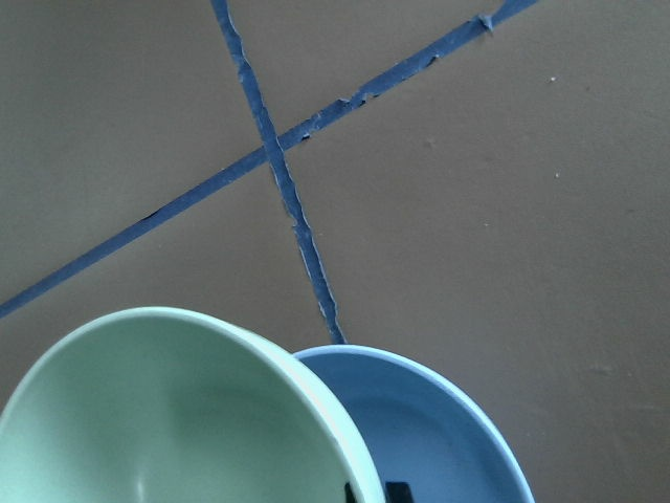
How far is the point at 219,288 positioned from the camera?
0.286 metres

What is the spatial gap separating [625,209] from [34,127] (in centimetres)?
39.7

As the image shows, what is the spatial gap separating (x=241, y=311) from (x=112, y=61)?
20.5 cm

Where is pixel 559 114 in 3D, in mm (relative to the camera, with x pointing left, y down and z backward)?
(-100, -61, -217)

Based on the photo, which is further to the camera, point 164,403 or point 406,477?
point 406,477

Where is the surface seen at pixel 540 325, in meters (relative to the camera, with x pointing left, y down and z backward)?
(-0.090, 0.033, -0.214)

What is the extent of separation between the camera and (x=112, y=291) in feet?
1.054

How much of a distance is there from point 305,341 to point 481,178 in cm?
12.3

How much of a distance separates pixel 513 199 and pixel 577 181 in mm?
27

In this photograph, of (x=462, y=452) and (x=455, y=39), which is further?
(x=455, y=39)

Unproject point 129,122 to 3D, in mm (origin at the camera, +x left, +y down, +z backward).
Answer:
(140, -87, -328)

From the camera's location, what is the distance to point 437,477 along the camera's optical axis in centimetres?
21.8

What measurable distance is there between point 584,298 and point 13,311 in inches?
15.09

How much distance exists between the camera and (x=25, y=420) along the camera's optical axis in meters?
0.180

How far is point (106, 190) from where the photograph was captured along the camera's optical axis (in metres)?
0.332

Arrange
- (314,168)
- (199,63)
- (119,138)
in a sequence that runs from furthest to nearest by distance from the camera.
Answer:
(119,138)
(199,63)
(314,168)

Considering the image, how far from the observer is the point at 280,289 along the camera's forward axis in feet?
0.883

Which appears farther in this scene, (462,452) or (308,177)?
(308,177)

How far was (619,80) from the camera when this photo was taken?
0.208m

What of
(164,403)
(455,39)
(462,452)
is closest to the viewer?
(164,403)

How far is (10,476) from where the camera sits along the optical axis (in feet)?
0.576

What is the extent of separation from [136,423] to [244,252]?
11.4cm

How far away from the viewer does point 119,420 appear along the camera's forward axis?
0.192m
